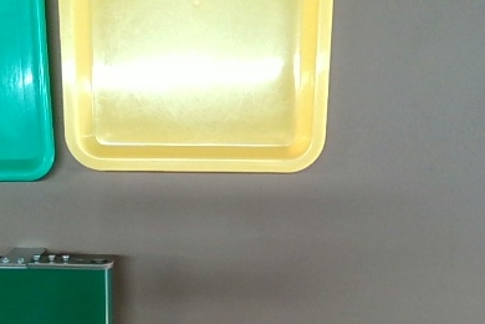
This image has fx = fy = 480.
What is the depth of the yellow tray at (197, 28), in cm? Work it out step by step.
True span ~ 26.5 cm
Edges: (61, 48), (330, 48)
Apparent span = 330 - 61 = 269 px
Depth = focal length * true span / apparent span = 480 * 26.5 / 269 = 47.3 cm
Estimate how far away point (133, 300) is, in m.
0.551
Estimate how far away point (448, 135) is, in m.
0.518
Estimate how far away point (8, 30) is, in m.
0.491
